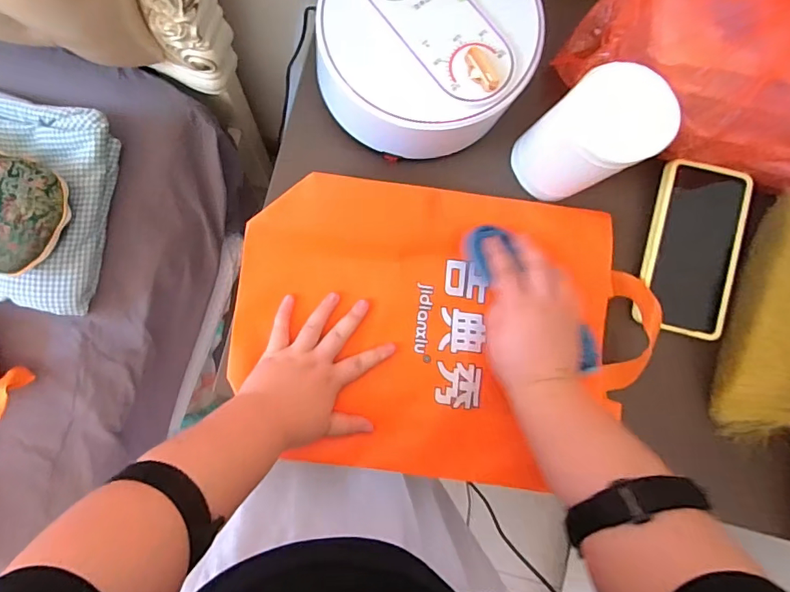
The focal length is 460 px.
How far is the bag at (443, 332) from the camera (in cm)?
44.8
